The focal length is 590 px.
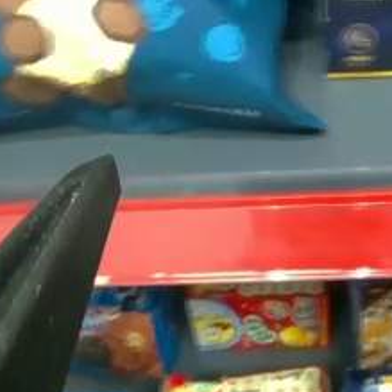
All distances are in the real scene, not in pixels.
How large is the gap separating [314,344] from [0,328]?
52.0cm

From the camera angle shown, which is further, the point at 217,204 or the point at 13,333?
the point at 217,204

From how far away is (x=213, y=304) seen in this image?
0.56m

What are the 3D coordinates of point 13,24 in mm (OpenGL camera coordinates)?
(-68, 66, -242)

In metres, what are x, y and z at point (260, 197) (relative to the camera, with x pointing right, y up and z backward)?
(0.027, -0.001, -0.239)

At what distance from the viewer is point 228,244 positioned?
0.24 meters

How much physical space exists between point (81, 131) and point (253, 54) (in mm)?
93

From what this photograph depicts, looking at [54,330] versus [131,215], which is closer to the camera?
[54,330]

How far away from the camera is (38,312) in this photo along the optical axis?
0.294ft

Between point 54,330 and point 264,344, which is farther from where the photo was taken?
point 264,344

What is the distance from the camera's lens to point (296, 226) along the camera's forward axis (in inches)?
9.34

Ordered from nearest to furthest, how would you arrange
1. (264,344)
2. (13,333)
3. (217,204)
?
(13,333) < (217,204) < (264,344)

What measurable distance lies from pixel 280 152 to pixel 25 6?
0.11 meters

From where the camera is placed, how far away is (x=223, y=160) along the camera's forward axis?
0.25 m

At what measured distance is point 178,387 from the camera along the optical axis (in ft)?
1.66

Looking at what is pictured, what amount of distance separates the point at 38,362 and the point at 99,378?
52.1 centimetres

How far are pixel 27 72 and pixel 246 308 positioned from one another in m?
0.36

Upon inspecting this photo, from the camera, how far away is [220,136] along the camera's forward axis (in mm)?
267

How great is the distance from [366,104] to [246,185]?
0.08 metres

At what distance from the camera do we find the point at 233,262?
0.25 metres

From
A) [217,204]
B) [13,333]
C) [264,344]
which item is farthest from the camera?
[264,344]

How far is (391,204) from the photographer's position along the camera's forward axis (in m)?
0.23

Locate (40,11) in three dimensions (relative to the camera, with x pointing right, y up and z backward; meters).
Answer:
(-0.057, 0.070, -0.237)
